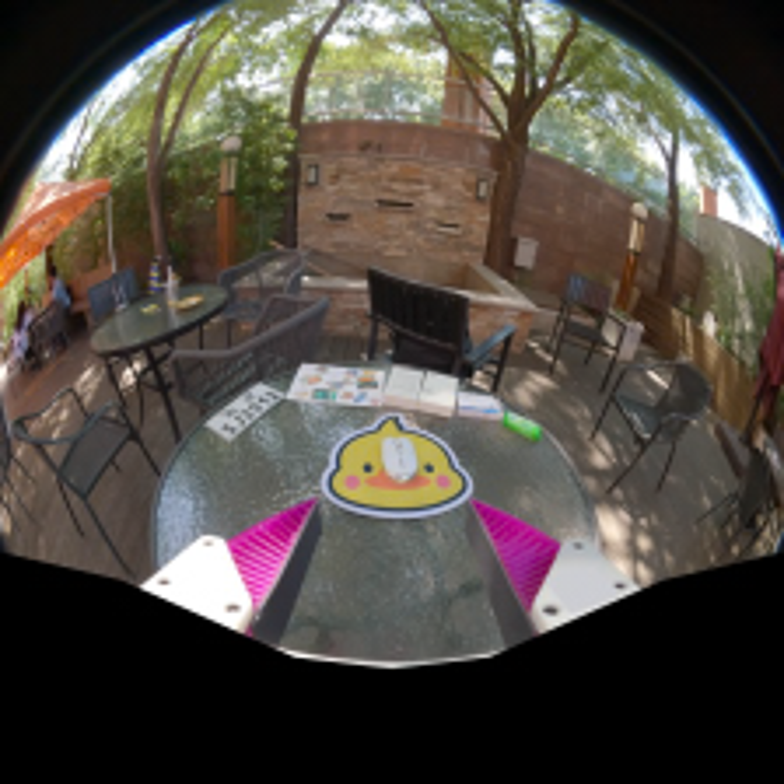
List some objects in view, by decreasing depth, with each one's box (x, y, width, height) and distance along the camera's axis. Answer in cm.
black chair: [550, 273, 76, 119], 337.0 cm
lamp post: [217, 136, 25, 134], 236.3 cm
black chair: [217, 248, 91, 98], 221.6 cm
black chair: [368, 266, 146, 126], 114.4 cm
gray wicker chair: [172, 294, 157, 119], 86.8 cm
colorful sticker sheet: [287, 364, 98, 42], 69.1 cm
green plastic object: [504, 410, 38, 31], 61.6 cm
white number card: [206, 382, 78, 59], 58.2 cm
white computer mouse: [382, 438, 34, 45], 48.8 cm
round glass table: [150, 399, 445, 266], 33.0 cm

